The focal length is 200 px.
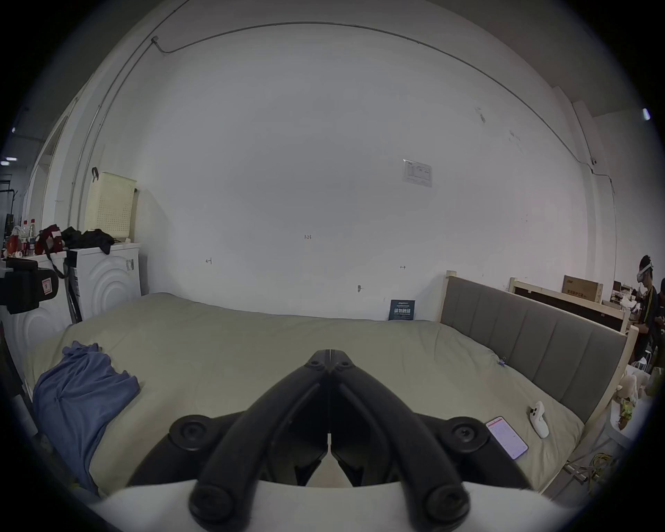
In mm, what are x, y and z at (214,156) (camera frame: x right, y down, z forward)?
(-794, -738, 1035)

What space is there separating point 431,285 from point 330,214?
814mm

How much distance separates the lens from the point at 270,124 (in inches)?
40.94

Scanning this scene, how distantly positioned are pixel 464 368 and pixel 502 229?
1.295 m

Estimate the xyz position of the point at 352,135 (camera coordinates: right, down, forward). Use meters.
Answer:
(0.129, -0.845, 1.088)

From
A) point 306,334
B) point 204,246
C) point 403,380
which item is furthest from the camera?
point 204,246

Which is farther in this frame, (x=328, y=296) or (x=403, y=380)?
(x=328, y=296)

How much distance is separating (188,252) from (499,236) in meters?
2.342

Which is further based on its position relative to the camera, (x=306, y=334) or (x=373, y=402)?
(x=306, y=334)

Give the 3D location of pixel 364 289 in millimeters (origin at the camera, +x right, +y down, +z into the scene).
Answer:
(199, 139, 1200)

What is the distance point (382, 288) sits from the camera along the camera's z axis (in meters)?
1.208

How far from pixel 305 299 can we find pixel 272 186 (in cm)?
71.9

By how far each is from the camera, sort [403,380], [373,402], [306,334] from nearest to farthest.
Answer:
[373,402] → [403,380] → [306,334]

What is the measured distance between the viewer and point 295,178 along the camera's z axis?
1.100 metres

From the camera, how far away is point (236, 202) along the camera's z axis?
42.83 inches

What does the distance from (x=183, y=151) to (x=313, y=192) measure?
1.060 metres

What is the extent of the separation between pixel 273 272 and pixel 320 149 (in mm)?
816

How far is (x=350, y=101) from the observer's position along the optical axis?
1.051 m

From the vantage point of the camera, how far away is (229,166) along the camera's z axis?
1.054 m

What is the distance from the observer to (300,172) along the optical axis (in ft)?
3.598

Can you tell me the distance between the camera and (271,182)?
3.579 feet

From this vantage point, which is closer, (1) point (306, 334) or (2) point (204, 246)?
(1) point (306, 334)

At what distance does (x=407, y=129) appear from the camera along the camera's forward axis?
3.602 ft
